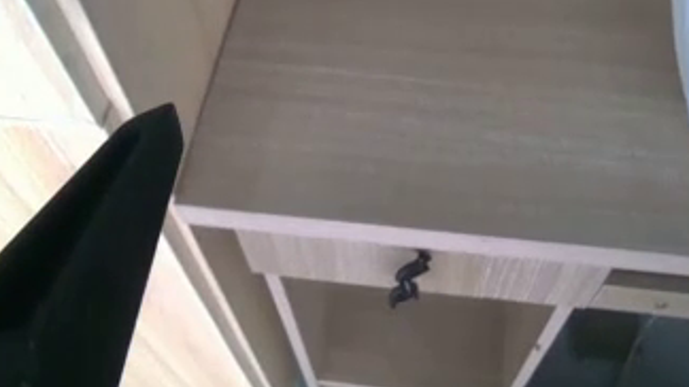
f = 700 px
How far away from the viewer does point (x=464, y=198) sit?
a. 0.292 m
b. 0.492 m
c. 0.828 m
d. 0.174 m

b.

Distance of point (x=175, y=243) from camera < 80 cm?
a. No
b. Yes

b.

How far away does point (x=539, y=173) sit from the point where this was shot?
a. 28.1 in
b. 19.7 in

b.

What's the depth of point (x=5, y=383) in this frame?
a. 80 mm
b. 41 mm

a.

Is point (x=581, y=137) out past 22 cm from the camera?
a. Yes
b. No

a.

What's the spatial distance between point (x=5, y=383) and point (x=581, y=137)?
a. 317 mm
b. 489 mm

b.

